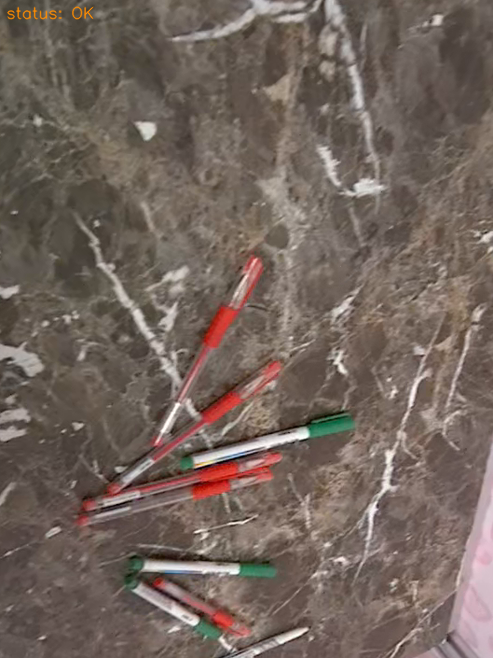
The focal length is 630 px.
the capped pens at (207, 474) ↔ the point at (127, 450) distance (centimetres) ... 6.6
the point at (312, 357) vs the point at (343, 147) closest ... point at (343, 147)
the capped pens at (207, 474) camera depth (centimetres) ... 48.0
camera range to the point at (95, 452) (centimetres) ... 43.9
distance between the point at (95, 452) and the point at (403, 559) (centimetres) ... 39.0
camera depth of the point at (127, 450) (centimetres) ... 44.9
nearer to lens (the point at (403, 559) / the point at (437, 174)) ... point at (437, 174)
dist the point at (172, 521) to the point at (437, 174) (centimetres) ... 32.2
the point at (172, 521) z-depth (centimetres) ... 50.1
